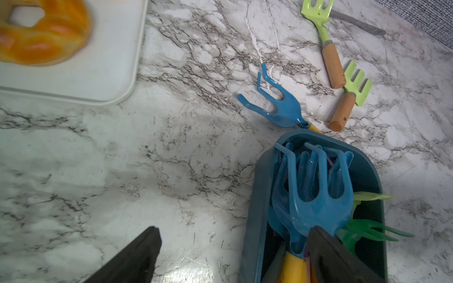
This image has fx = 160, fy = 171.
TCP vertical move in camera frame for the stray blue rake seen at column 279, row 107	Up.
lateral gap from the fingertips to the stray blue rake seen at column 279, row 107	Right by 7cm.
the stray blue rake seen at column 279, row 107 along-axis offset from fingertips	18cm.
